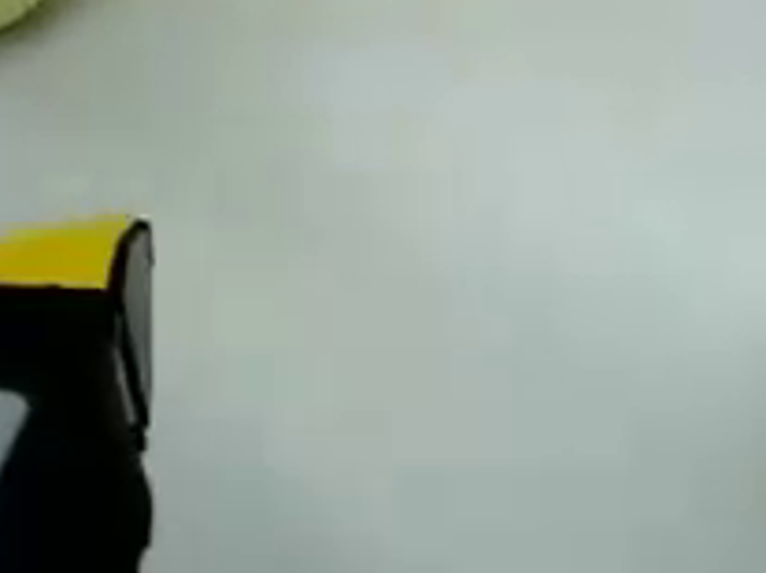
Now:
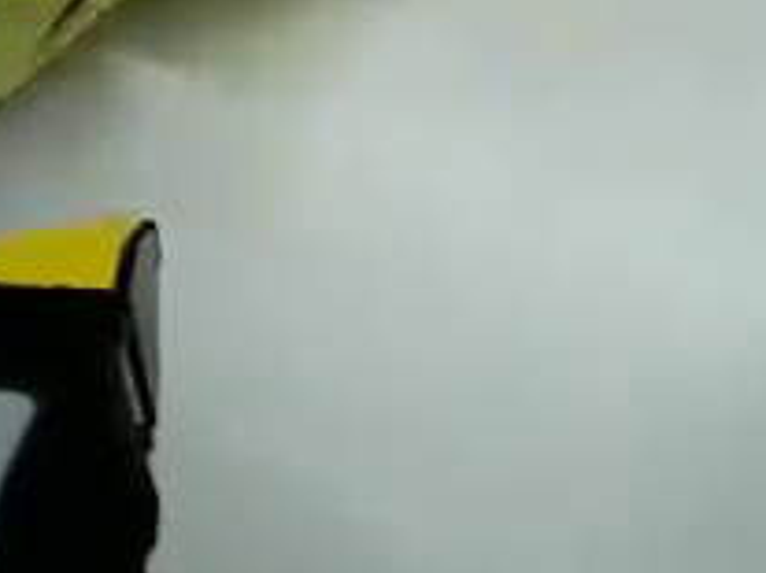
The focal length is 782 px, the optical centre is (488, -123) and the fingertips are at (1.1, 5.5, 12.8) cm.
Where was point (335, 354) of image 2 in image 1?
[322, 317]
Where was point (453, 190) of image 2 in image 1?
[437, 147]
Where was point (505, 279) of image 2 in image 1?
[488, 243]
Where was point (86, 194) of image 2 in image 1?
[75, 139]
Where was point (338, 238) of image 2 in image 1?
[325, 192]
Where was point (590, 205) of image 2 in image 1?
[569, 169]
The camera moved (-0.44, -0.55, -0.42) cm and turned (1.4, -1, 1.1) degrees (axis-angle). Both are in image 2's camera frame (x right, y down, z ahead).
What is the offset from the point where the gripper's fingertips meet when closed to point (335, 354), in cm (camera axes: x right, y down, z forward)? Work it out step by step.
Same point in image 1: (322, 317)
Lens distortion: too large to triangulate
Depth ≈ 14.5 cm
Right of the camera ≈ -3.3 cm
Down from the camera ≈ 10.4 cm
Offset = (right, down, depth) - fingertips = (-3.3, 10.4, 14.5) - (1.1, 5.5, 12.8) = (-4.4, 4.9, 1.7) cm
Between the fingers? no
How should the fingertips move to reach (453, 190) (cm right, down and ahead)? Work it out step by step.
Same point in image 1: (437, 147)
Lens distortion: too large to triangulate
Depth ≈ 17.4 cm
Right of the camera ≈ -0.8 cm
Down from the camera ≈ 7.4 cm
Offset = (right, down, depth) - fingertips = (-0.8, 7.4, 17.4) - (1.1, 5.5, 12.8) = (-1.9, 1.9, 4.6) cm
Between the fingers? no
